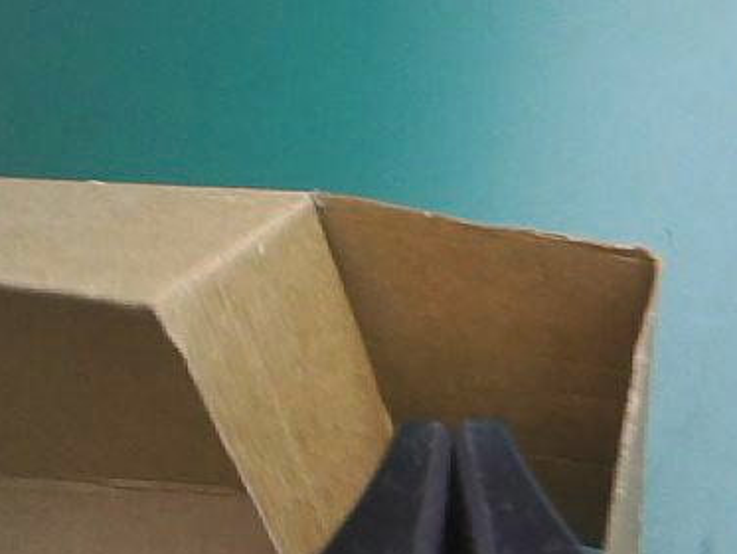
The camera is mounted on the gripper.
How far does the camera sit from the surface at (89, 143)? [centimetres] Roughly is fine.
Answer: 54
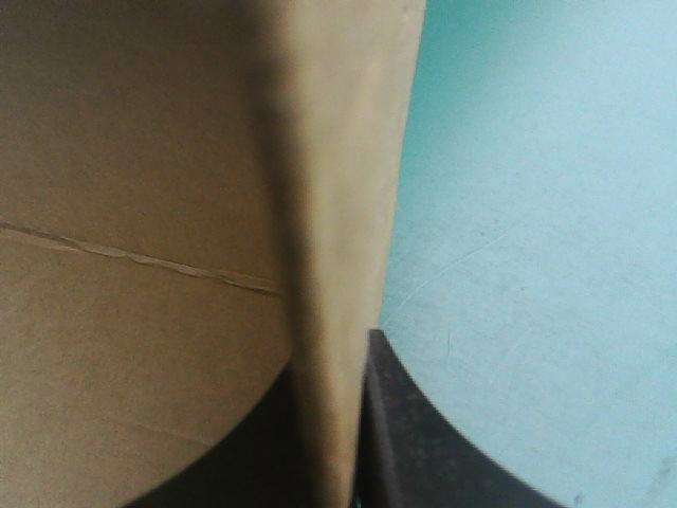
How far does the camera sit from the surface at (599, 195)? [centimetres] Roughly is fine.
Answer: 26
